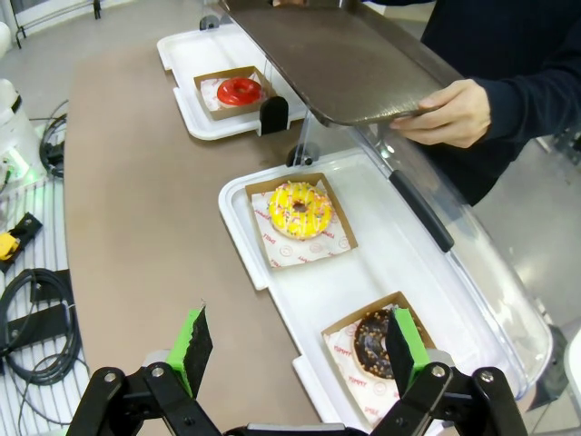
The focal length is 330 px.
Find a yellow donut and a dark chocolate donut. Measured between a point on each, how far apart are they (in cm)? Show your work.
Yellow donut: at (300, 208), depth: about 47.9 cm
Dark chocolate donut: at (372, 329), depth: about 38.4 cm
Gap across the image: about 17.6 cm
Depth gap = 47.9 - 38.4 = 9.5 cm
Straight-line distance = sqrt(gap across the image^2 + depth gap^2) = sqrt(17.6^2 + 9.5^2) = 20.0 cm
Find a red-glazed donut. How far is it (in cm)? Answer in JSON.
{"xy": [239, 91], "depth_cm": 61.5}
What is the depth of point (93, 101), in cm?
61.8
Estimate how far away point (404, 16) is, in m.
3.420
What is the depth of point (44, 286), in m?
0.511
